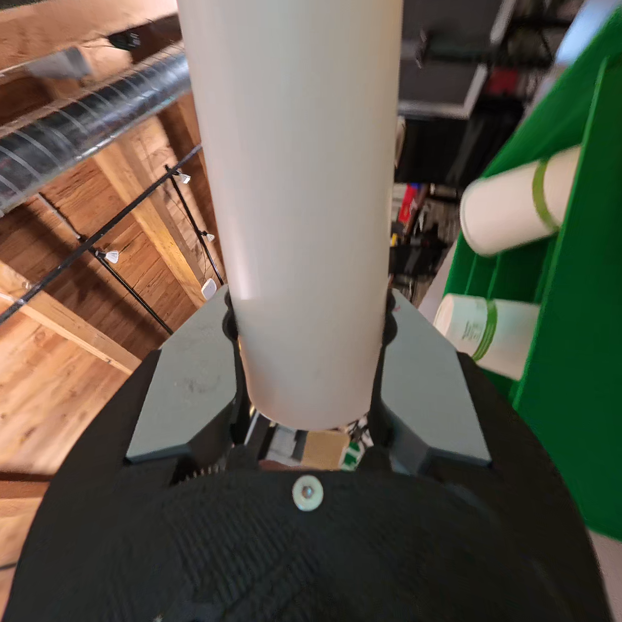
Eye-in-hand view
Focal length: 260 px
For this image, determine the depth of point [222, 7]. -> 0.063 metres
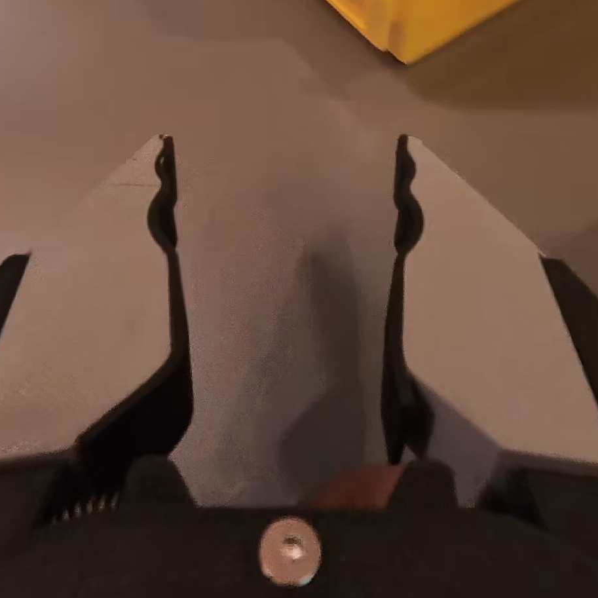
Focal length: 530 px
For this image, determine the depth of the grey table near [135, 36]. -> 0.238 metres
